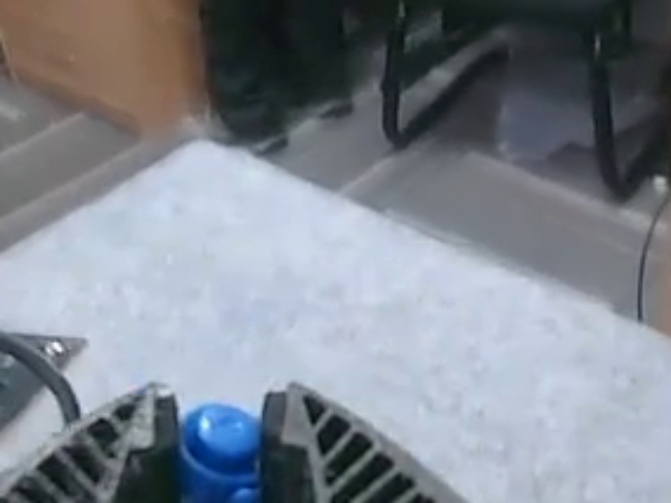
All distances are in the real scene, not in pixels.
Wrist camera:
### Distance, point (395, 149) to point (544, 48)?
That's roughly 41.8 cm.

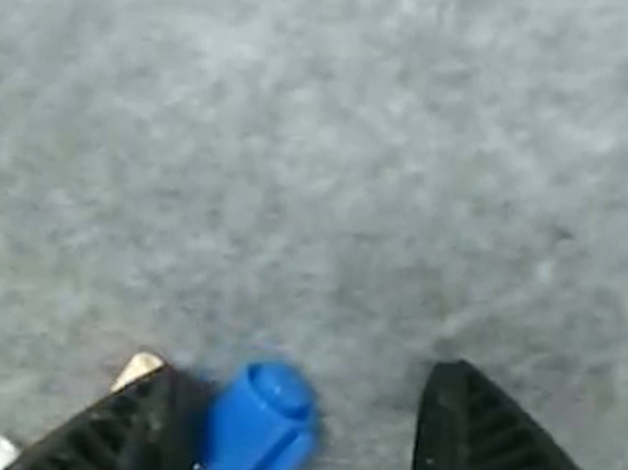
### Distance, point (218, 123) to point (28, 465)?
That's roughly 4.6 cm.

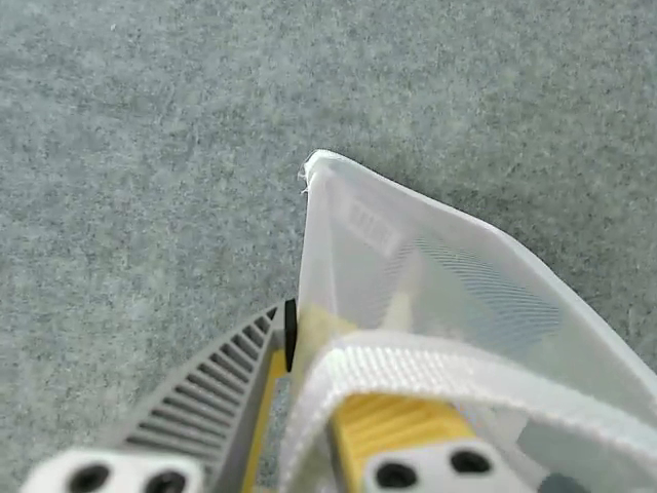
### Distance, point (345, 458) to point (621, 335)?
That's roughly 31.2 cm.

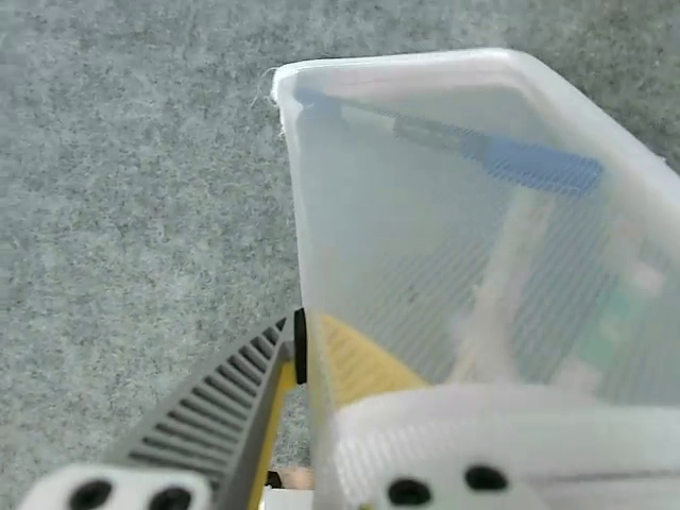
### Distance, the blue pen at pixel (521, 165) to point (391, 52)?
That's roughly 7.1 cm.

